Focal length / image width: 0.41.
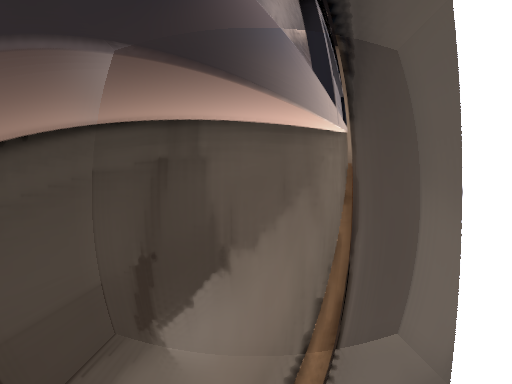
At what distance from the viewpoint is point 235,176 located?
16.9cm

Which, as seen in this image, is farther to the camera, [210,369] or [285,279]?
[285,279]

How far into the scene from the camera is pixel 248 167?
7.42 inches

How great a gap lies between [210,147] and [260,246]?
12.0 cm

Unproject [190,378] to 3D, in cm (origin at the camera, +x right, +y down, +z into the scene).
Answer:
(-4.9, 13.9, 10.6)

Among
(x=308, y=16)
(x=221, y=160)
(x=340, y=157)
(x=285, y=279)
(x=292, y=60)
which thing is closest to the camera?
(x=292, y=60)

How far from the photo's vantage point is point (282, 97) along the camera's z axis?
0.305 feet

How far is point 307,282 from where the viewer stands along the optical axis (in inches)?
17.70

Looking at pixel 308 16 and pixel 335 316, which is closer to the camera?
pixel 308 16

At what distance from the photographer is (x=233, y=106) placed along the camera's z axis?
0.326 ft

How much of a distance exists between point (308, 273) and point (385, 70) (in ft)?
1.576

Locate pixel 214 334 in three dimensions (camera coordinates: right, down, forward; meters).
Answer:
(-0.033, 0.113, 0.138)

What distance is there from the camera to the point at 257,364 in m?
0.210

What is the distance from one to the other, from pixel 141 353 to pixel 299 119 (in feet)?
0.801

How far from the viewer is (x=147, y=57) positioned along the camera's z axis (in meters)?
0.029

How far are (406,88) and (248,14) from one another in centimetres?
7.0

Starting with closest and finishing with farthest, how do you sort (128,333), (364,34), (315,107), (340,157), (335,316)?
(364,34), (128,333), (315,107), (335,316), (340,157)

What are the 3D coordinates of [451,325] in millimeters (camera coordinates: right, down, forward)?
(16, 11, 9)

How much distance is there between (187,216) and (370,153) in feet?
0.353

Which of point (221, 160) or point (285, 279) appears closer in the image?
point (221, 160)

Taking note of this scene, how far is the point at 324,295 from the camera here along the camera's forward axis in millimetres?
832

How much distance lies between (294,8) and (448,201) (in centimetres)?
49.3

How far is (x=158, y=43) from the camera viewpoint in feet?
0.097
